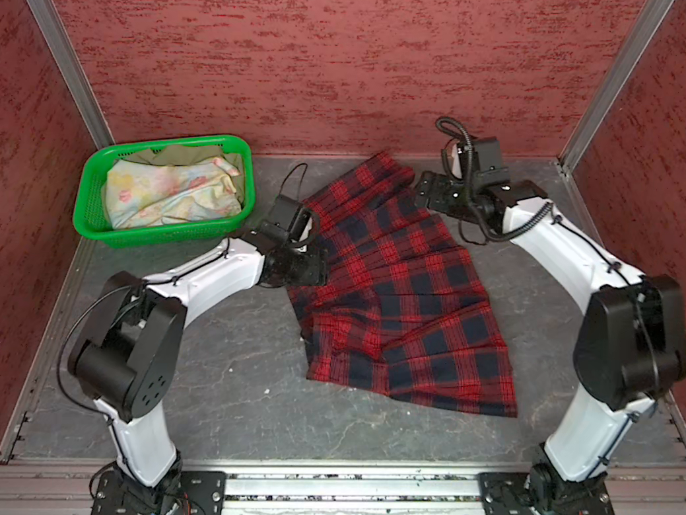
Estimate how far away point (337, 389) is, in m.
0.86
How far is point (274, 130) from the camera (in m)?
1.21
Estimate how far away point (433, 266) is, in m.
1.01
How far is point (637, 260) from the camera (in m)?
1.02
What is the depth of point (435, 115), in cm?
117.3
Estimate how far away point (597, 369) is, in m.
0.52
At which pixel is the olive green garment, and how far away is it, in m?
(170, 155), 1.132 m
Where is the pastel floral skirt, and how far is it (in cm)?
(191, 188), 106.8 cm
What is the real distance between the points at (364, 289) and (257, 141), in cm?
49.5
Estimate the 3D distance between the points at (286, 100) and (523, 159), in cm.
64.5
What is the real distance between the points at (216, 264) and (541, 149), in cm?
101.1
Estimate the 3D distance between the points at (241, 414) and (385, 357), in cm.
27.4
